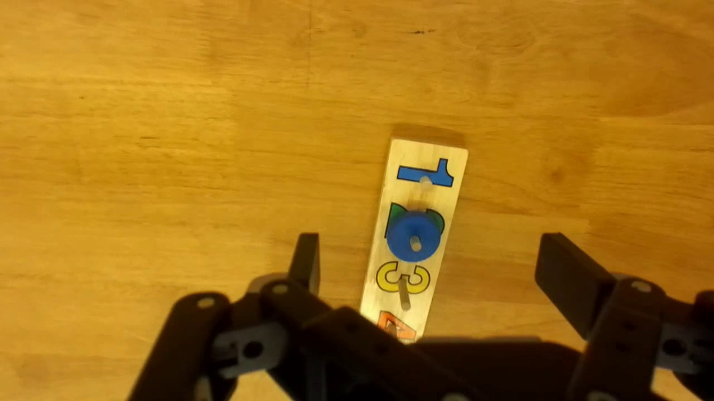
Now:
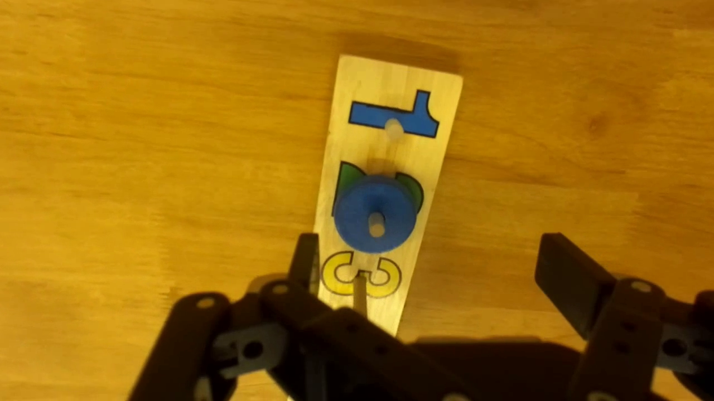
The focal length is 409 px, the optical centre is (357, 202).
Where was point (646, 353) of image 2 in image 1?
on the gripper
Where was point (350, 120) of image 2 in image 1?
[398, 177]
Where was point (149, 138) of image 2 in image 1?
[267, 189]
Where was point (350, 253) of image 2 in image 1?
[396, 262]
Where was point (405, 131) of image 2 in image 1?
[432, 183]
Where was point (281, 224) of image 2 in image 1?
[349, 244]
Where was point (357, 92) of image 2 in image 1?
[402, 160]
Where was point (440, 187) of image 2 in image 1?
[455, 218]
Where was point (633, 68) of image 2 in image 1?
[576, 141]
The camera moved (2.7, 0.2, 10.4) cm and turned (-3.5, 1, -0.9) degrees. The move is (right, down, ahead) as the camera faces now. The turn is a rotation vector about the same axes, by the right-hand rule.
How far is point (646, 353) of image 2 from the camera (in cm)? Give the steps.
Match in image 1: it moves with the camera, so can't triangulate
Estimated depth ≈ 8.3 cm
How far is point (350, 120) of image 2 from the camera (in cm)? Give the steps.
Match in image 1: (398, 177)
Lens distortion: small
Without the rotation = (398, 177) rotated by (3.5, -1, 0.9) degrees = (392, 152)
Shift in x = 392 - 350 = 42 px
Pixels from centre = 392 - 357 = 35 px
Depth = (focal length · move right - pixels from centre · move ahead) / shift = (409 · 2.7 - 35 · 10.4) / 42 = (1104.3 - 364) / 42 = 740.3 / 42 = 17.6 cm
